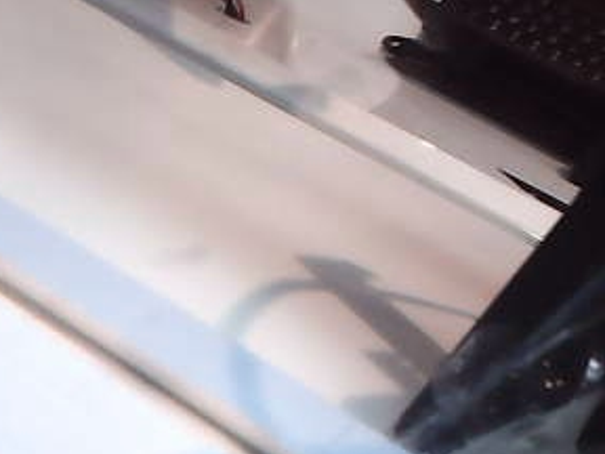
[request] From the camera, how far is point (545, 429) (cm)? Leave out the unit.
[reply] 10.9
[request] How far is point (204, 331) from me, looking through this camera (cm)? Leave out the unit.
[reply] 12.1
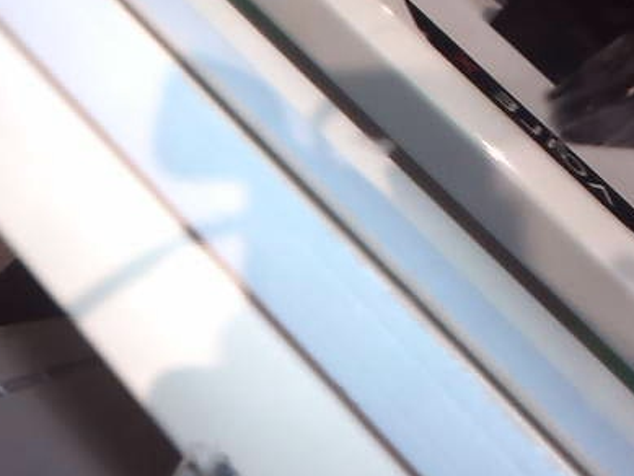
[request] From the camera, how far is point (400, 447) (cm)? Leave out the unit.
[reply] 12.4
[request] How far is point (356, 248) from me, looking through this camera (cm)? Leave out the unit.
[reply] 12.9
